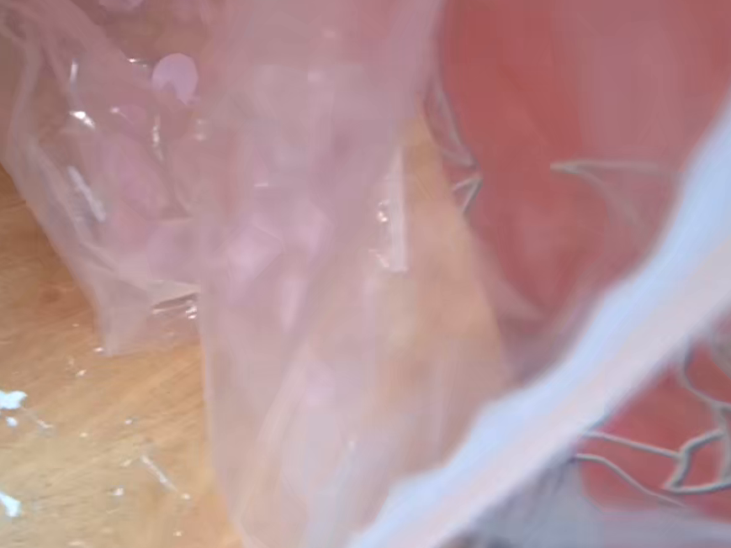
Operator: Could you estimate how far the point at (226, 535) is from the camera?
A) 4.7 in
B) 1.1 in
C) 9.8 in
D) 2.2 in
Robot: C) 9.8 in
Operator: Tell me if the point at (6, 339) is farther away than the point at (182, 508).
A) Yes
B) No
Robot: B) No
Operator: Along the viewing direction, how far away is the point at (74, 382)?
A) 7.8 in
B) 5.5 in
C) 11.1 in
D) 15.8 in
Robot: A) 7.8 in
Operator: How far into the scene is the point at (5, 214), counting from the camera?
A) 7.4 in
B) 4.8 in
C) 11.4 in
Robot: A) 7.4 in
